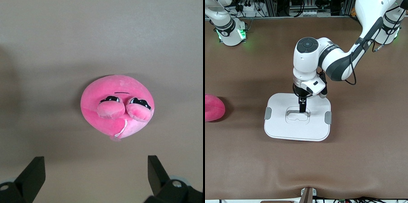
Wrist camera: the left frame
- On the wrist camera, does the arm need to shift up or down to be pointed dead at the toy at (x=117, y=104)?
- Should be up.
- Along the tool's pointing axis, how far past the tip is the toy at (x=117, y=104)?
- 16.7 centimetres along the approach axis.
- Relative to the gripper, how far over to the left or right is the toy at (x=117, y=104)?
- 2.9 centimetres right, more or less.
